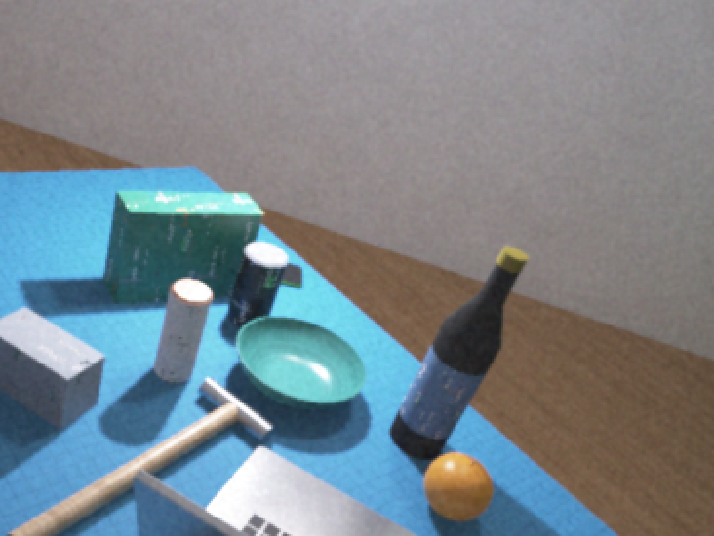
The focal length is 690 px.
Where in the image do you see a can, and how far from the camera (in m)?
[256, 283], 0.991 m

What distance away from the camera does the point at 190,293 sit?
2.707ft

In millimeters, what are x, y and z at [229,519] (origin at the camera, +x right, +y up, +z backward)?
(-135, -267, -702)

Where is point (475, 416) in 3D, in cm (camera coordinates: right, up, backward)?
(17.7, -22.3, -104.3)

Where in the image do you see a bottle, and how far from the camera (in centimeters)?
(455, 365), 84.3 centimeters

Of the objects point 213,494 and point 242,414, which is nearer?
point 213,494

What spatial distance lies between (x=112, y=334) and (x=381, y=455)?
0.40 m

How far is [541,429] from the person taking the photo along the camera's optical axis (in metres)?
2.77

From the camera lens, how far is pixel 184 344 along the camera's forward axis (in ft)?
2.76

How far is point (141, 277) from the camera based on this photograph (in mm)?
979

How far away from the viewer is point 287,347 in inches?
39.63

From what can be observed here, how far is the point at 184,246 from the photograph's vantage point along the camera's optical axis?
992mm

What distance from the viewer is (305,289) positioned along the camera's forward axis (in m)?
1.20

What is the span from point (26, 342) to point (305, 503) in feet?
1.20

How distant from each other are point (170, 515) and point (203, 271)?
60.5 centimetres

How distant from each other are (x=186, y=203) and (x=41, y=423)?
38.3 centimetres

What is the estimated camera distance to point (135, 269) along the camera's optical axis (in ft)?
3.17

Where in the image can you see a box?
[41,367]
